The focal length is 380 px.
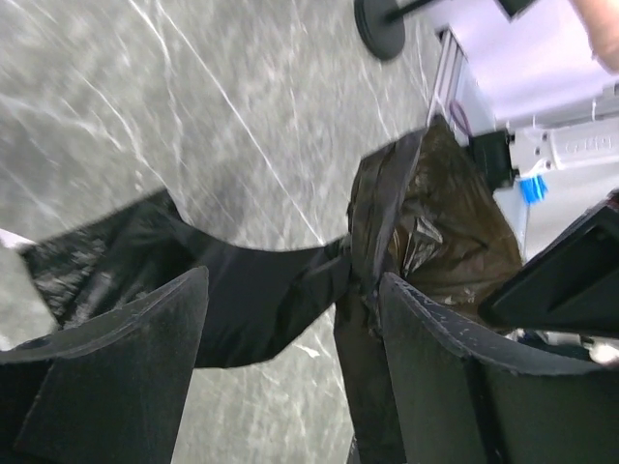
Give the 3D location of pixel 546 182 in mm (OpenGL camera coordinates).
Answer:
(658, 144, -1033)

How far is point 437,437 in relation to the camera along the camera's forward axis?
0.268 ft

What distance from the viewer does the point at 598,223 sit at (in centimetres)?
17.2

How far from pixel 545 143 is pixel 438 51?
0.304 m

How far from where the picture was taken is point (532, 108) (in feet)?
2.748

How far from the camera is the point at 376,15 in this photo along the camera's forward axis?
526mm

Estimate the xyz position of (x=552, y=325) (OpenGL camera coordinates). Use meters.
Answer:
(0.127, -0.047, -0.195)

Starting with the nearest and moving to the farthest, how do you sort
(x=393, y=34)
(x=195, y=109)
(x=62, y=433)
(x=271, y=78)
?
1. (x=62, y=433)
2. (x=195, y=109)
3. (x=271, y=78)
4. (x=393, y=34)

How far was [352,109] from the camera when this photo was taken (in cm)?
50.0

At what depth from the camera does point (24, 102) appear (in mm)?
250

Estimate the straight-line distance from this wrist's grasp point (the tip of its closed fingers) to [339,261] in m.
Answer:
0.072

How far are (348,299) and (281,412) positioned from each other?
0.790 feet

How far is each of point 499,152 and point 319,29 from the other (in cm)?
30.0

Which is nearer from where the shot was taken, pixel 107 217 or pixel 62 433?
pixel 62 433

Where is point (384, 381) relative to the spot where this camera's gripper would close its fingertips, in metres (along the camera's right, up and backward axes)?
(0.045, -0.058, -0.044)

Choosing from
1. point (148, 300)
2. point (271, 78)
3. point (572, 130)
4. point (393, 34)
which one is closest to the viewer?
point (148, 300)

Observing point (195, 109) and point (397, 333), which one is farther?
point (195, 109)

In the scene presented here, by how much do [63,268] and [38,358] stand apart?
234 mm

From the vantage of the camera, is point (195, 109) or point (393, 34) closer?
point (195, 109)

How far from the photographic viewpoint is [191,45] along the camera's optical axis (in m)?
0.338

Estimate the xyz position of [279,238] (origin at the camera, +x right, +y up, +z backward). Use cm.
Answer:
(-3.1, -0.4, -40.2)

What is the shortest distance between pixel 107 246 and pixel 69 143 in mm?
78

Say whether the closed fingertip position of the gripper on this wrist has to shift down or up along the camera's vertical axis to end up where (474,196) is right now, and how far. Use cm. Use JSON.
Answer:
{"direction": "up", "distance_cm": 4.0}

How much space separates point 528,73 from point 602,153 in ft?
1.329

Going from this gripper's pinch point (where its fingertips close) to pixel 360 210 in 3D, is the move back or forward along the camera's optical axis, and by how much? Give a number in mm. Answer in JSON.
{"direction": "forward", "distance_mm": 54}

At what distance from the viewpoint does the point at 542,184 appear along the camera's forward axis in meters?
1.032

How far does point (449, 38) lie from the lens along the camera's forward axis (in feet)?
2.363
